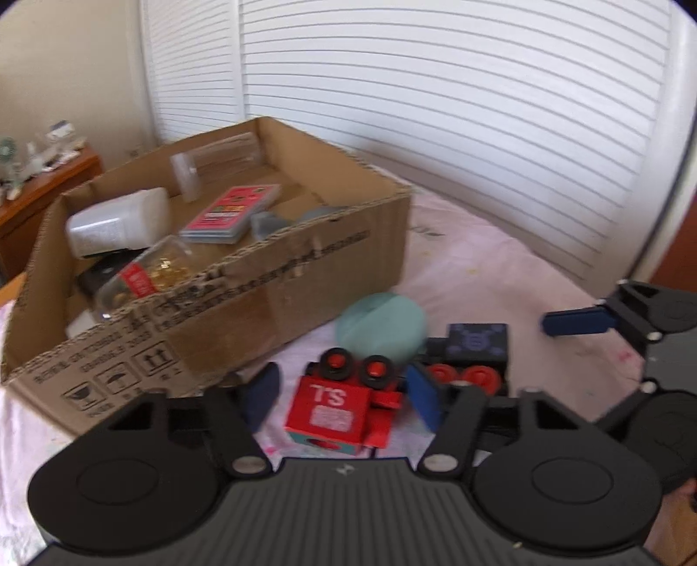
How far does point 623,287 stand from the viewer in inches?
6.25

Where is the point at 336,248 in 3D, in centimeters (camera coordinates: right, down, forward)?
(-0.4, -2.3, 16.5)

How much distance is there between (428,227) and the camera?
0.282m

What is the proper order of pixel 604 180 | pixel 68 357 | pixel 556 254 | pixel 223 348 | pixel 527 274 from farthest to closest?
1. pixel 556 254
2. pixel 604 180
3. pixel 527 274
4. pixel 223 348
5. pixel 68 357

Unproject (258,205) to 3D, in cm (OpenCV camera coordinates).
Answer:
(-7.2, -7.3, 25.9)

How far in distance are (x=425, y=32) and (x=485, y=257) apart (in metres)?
0.325

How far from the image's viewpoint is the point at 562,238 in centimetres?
36.5

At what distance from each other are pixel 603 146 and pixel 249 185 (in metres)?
0.411

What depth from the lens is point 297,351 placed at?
7.63 inches

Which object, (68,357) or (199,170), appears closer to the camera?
(68,357)

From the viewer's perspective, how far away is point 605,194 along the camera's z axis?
0.290 m

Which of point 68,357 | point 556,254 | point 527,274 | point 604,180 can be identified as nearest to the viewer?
point 68,357

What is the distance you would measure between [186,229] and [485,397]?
24.2 centimetres

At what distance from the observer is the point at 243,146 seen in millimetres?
302

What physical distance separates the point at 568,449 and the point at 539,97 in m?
0.397

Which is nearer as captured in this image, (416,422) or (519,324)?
(416,422)

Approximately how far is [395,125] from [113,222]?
40.6 cm

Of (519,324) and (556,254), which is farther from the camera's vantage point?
(556,254)

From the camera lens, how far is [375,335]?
178mm

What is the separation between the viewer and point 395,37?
34.8 cm

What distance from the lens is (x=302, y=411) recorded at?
123mm

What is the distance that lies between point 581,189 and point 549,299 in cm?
21.1

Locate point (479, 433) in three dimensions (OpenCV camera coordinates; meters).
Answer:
(0.035, 0.037, 0.074)
